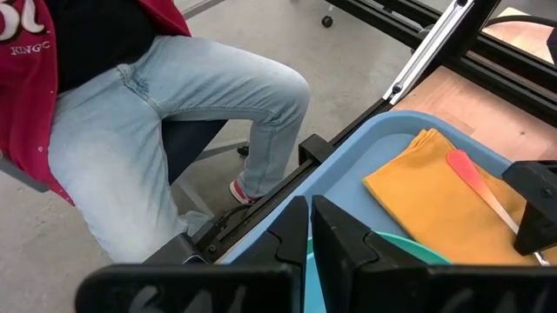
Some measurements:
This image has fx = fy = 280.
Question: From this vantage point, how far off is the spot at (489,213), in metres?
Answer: The camera is 0.28 metres from the spot at (489,213).

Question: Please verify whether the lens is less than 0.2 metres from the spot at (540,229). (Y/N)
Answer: N

